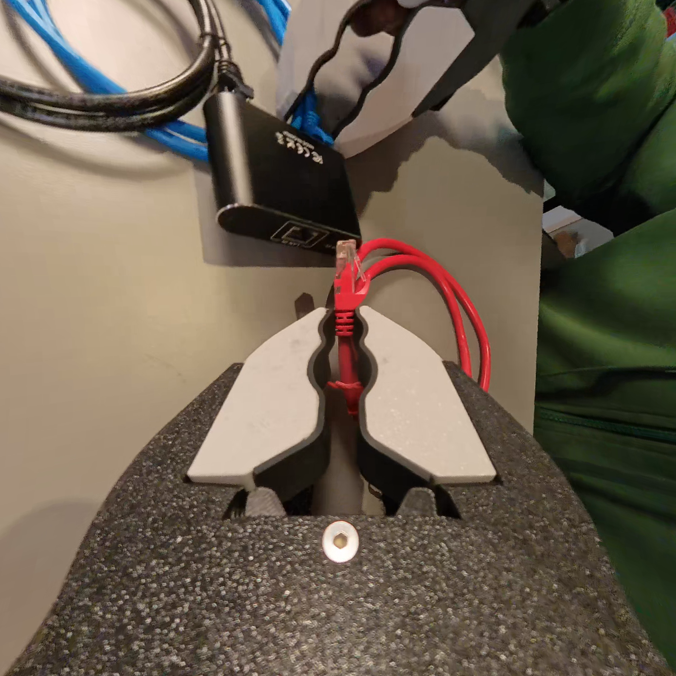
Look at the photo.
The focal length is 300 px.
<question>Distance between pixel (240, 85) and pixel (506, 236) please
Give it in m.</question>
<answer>0.249 m</answer>
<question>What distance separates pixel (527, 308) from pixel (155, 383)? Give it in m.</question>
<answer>0.295 m</answer>
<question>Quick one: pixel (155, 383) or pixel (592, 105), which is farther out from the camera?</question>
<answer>Pixel (592, 105)</answer>
